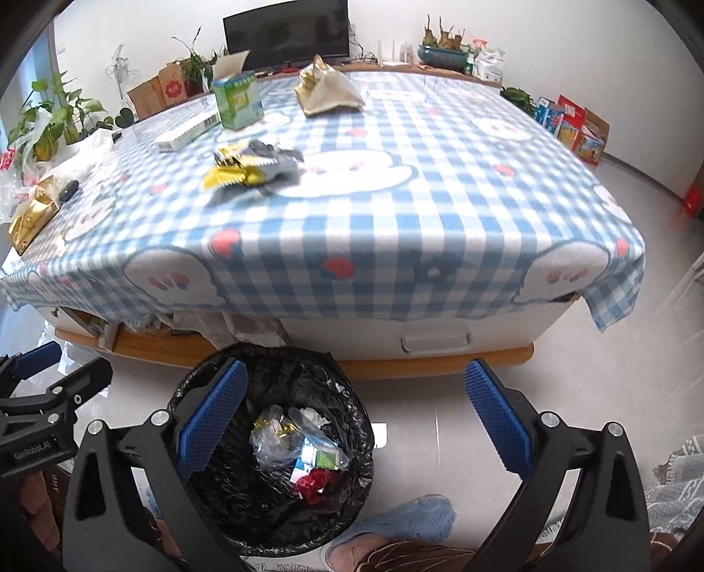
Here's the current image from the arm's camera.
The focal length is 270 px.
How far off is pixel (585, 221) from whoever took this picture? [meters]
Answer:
0.179 m.
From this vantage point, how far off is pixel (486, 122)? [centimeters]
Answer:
30.3 cm.
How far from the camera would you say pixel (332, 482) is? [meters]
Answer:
0.379 m.
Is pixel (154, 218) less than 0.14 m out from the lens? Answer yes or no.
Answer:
No.
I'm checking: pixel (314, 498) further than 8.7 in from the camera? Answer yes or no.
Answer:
Yes.
